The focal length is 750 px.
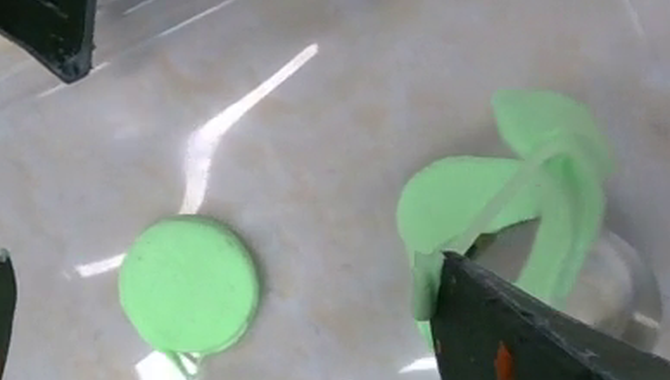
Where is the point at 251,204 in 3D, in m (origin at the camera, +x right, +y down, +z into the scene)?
(-0.039, 0.007, 0.336)

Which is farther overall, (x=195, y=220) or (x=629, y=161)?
(x=195, y=220)

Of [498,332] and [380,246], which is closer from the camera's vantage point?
[498,332]

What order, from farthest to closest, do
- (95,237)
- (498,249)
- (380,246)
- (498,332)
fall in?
(95,237) → (380,246) → (498,249) → (498,332)

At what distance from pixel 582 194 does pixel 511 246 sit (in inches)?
1.26

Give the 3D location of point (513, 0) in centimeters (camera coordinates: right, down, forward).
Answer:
(7.1, -7.7, 31.3)

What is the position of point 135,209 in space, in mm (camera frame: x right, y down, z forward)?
(-95, 9, 346)

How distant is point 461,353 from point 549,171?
0.588 ft

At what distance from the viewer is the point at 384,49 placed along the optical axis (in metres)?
0.322

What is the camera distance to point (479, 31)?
1.035 feet

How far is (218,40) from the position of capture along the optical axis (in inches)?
13.14

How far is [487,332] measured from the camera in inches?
4.74

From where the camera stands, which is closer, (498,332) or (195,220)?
(498,332)

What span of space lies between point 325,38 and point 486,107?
7.4 centimetres

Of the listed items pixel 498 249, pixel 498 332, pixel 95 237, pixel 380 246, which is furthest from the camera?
pixel 95 237

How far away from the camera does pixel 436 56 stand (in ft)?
1.047

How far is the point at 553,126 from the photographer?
1.007ft

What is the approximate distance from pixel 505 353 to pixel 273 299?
23.2cm

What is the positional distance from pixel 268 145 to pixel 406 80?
6.6 centimetres

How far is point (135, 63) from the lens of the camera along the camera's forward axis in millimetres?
341

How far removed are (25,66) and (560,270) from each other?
25.9 cm

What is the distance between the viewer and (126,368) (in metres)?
0.352

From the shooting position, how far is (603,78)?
309 mm
